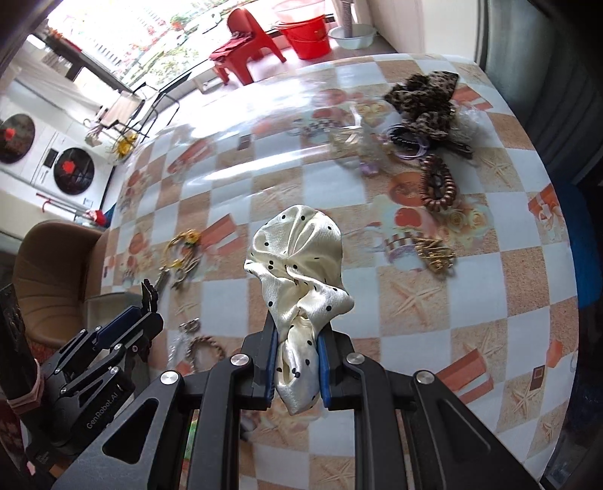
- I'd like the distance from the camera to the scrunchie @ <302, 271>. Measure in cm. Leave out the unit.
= 10.7
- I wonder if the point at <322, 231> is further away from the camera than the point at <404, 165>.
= nope
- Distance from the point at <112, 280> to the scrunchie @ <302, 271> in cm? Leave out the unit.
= 44.6
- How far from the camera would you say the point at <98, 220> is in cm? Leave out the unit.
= 135.0
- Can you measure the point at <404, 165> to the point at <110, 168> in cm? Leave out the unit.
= 273.4
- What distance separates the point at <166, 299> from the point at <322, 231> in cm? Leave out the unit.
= 27.2
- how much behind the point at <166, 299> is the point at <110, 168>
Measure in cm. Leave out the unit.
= 147.0
